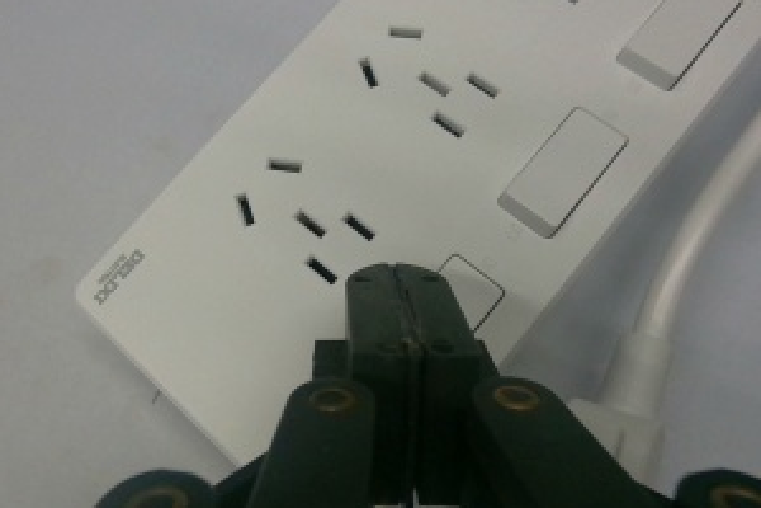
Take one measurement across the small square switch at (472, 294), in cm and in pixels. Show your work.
True span ≈ 1.4 cm
Edges: (443, 264), (489, 311)
Span in the image = √((489 - 443)² + (311 - 264)²) = 66 px
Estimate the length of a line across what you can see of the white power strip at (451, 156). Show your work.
True span ≈ 8.4 cm
Edges: (315, 30), (574, 270)
Span in the image = √((574 - 315)² + (270 - 30)²) = 353 px
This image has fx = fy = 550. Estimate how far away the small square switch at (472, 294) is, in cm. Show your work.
Depth = focal length · true span / span in the image = 550 · 1.4 / 66 = 11.7 cm
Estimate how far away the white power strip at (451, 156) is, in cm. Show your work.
Depth = focal length · true span / span in the image = 550 · 8.4 / 353 = 13.1 cm
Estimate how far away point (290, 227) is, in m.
0.12
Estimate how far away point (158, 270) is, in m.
0.13
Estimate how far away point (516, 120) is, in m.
0.12
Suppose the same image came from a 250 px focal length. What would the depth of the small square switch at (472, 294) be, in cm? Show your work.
Depth = focal length · true span / span in the image = 250 · 1.4 / 66 = 5.3 cm
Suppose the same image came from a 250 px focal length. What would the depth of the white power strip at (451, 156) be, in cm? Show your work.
Depth = focal length · true span / span in the image = 250 · 8.4 / 353 = 5.9 cm
